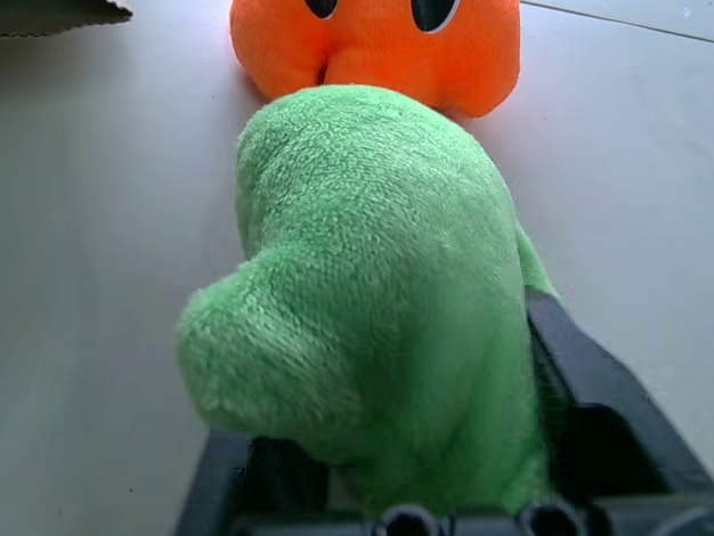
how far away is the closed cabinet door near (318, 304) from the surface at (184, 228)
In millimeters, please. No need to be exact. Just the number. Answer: No closed cabinet door visible.
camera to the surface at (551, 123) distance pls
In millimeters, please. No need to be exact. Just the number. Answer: 163
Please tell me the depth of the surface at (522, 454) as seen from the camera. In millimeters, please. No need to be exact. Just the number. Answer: 66
